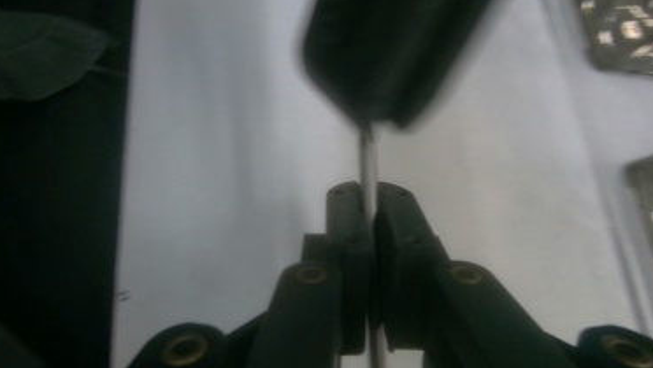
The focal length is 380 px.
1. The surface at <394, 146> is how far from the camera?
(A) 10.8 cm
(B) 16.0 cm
B
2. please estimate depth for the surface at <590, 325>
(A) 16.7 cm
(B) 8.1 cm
A
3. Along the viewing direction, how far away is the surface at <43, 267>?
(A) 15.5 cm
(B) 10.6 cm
A
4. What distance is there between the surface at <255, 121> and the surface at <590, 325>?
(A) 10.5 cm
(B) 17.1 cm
B
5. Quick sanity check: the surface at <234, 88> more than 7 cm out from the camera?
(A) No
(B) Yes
B
